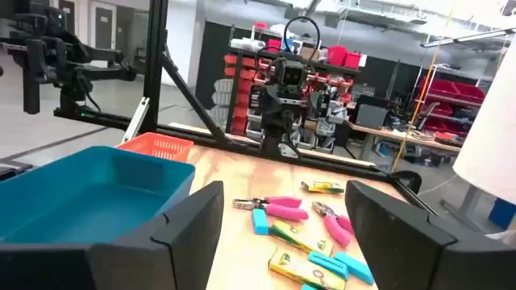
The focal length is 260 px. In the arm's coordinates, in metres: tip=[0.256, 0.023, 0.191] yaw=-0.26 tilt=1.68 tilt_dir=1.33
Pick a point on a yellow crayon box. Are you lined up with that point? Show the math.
Yellow crayon box: pixel (291, 234)
Spot straight below the gripper: below the picture
Gap right in the picture ≈ 0.073 m
Gap up in the picture ≈ 0.257 m
Picture right, in the arm's axes = (cos(yaw), sin(yaw)) = (cos(-0.26), sin(-0.26)) = (0.966, -0.257)
Picture up, in the arm's axes = (-sin(yaw), cos(yaw)) = (0.257, 0.966)
Move = gap right × picture right + gap up × picture up = 0.073 × (0.966, -0.257) + 0.257 × (0.257, 0.966) = (0.137, 0.230) m
Target = tip + move = (0.256, 0.023) + (0.137, 0.230) = (0.393, 0.253) m
Distance to move = √(0.137² + 0.230²) = 0.268 m
Lined up (within 0.02 m)? 0.268 ≥ 0.02, so no
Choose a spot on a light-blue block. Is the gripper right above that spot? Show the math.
Light-blue block: pixel (260, 225)
Spot straight below the gripper: below the picture
Gap right in the picture ≈ 0.025 m
Gap up in the picture ≈ 0.274 m
Picture right, in the arm's axes = (cos(yaw), sin(yaw)) = (cos(-0.26), sin(-0.26)) = (0.966, -0.257)
Picture up, in the arm's axes = (-sin(yaw), cos(yaw)) = (0.257, 0.966)
Move = gap right × picture right + gap up × picture up = 0.025 × (0.966, -0.257) + 0.274 × (0.257, 0.966) = (0.095, 0.258) m
Target = tip + move = (0.256, 0.023) + (0.095, 0.258) = (0.351, 0.281) m
Distance to move = √(0.095² + 0.258²) = 0.275 m
Lined up (within 0.02 m)? 0.275 ≥ 0.02, so no
